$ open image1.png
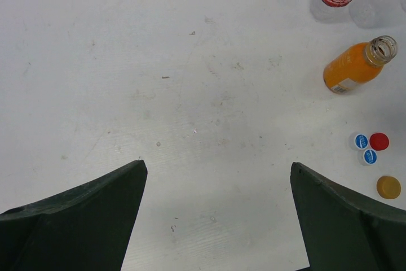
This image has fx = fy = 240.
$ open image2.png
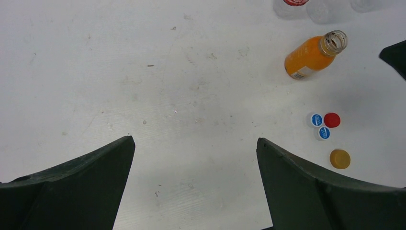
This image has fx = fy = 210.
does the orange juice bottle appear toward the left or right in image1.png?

right

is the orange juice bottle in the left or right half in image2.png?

right

